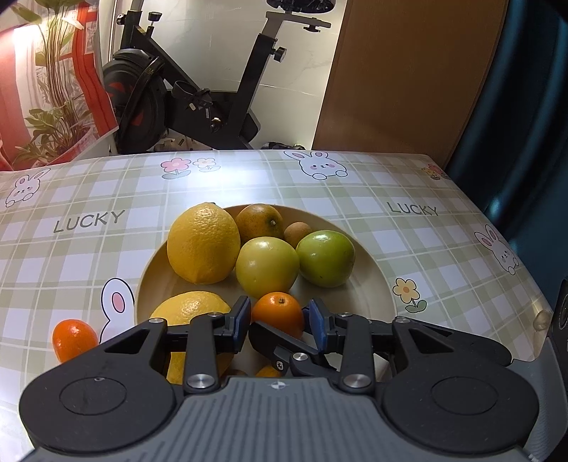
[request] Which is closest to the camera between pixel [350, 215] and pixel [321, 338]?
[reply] Pixel [321, 338]
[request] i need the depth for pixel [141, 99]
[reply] 85.1 cm
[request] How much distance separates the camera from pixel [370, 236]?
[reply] 27.6 cm
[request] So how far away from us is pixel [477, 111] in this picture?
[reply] 38.0 cm
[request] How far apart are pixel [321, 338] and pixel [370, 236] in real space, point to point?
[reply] 19.3 cm
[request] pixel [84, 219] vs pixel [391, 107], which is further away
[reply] Pixel [391, 107]
